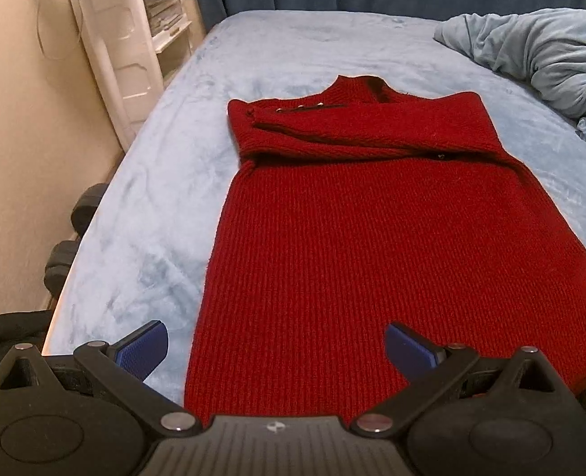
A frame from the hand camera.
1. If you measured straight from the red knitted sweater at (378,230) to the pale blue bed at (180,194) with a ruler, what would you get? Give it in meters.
Around 0.26 m.
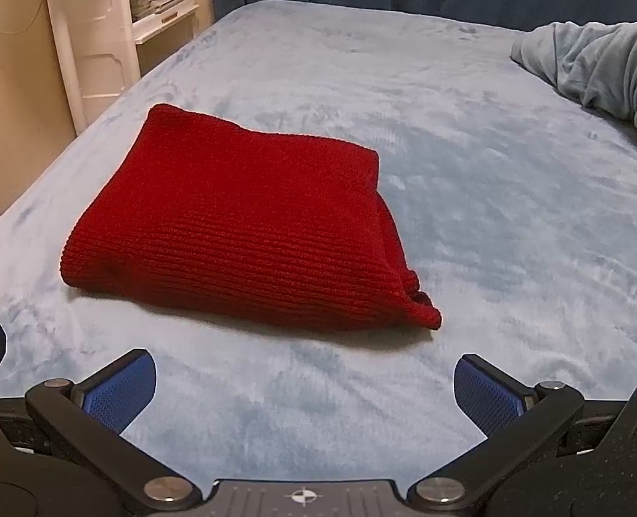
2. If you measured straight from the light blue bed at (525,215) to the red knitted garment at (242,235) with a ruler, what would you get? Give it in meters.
Around 0.36 m.
